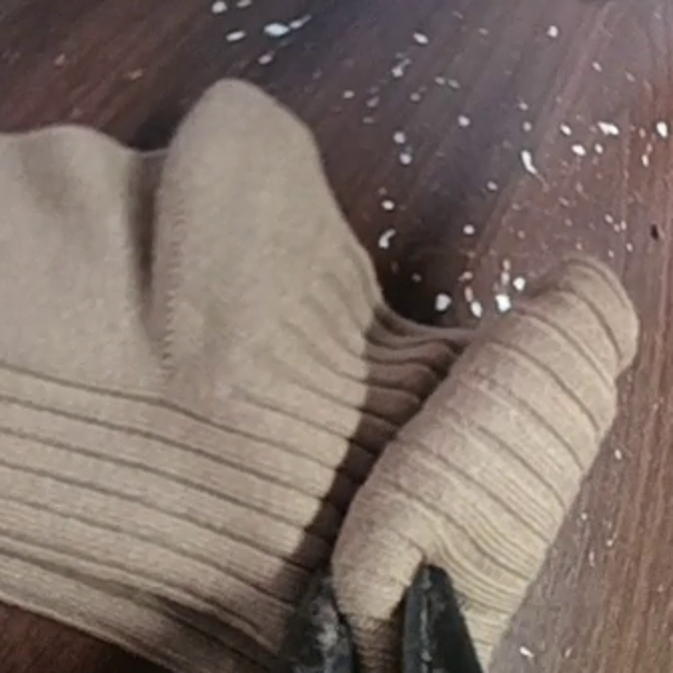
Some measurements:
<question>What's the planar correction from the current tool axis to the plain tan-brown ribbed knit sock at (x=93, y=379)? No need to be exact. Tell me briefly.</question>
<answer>Move 4cm to the left and 3cm up.</answer>
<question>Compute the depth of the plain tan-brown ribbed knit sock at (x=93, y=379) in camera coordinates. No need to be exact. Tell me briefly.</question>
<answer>It's about 9cm away.</answer>
